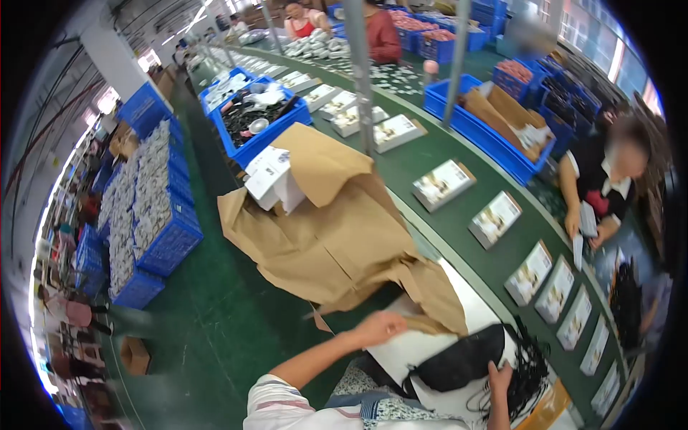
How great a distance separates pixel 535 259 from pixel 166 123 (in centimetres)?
494.6

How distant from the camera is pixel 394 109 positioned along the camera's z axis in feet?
3.280

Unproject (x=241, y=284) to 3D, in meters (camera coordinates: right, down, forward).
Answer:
(-0.860, 0.523, 1.672)

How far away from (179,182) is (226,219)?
6.799 ft

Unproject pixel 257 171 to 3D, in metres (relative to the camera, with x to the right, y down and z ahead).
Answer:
(-0.288, -0.171, 0.691)

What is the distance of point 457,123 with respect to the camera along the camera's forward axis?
78.9cm

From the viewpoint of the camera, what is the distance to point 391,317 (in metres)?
0.454

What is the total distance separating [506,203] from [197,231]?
2436mm

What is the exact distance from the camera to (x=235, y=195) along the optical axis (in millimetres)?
732

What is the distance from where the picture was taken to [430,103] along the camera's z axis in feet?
2.881

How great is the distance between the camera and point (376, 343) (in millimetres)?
427

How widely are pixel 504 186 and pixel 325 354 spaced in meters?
1.062

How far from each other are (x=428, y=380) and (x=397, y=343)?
157mm

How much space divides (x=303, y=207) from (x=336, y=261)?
26.1cm

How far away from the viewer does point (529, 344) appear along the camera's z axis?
0.437m

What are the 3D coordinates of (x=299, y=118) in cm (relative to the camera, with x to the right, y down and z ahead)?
(-20.2, -49.0, 94.1)

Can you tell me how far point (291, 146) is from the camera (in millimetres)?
696

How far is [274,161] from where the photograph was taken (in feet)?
2.246
